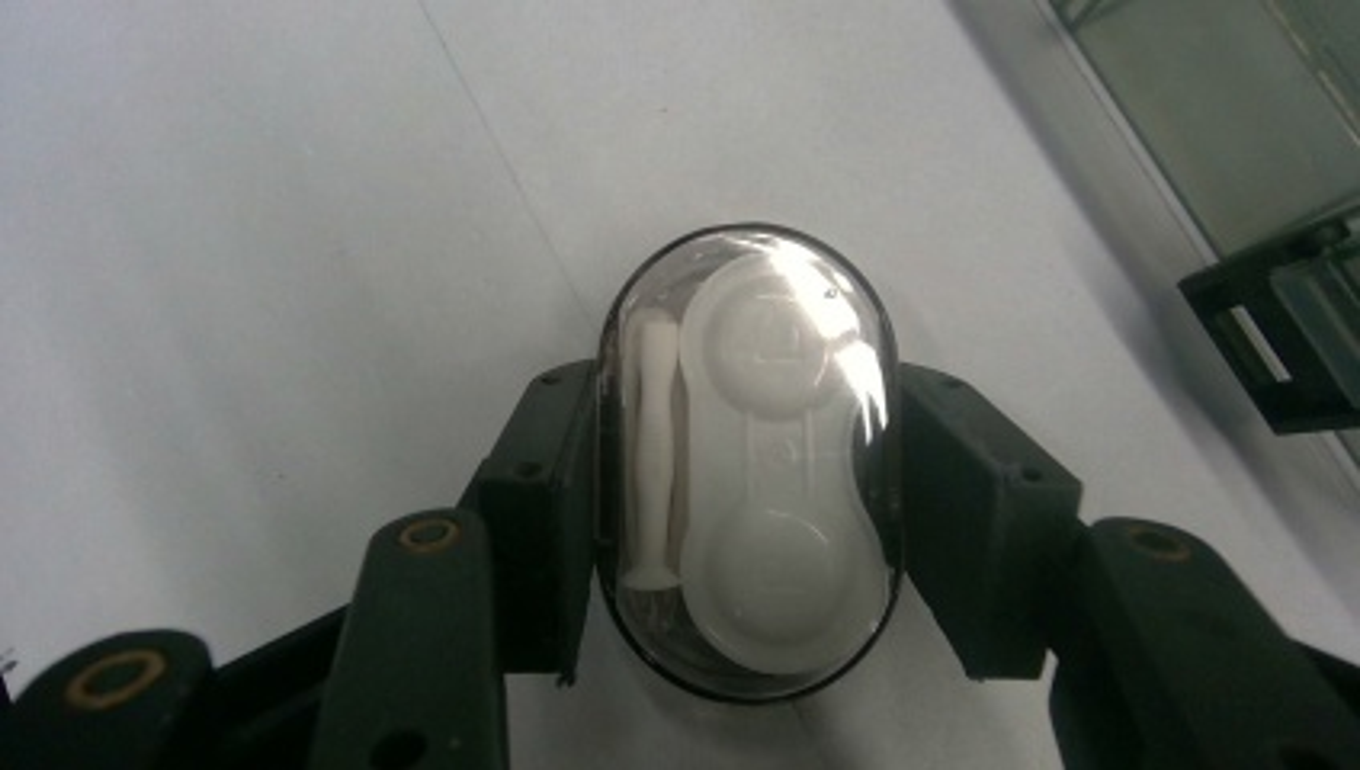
depth of the small oval plastic case located at 748,553
(in cm) Digits only. Answer: 7.9
In the real world, how wide is the small oval plastic case located at 748,553 (cm)? Digits only. Answer: 3.5
Can u tell how long the small oval plastic case located at 748,553 is
(in cm) Digits only. Answer: 5.6
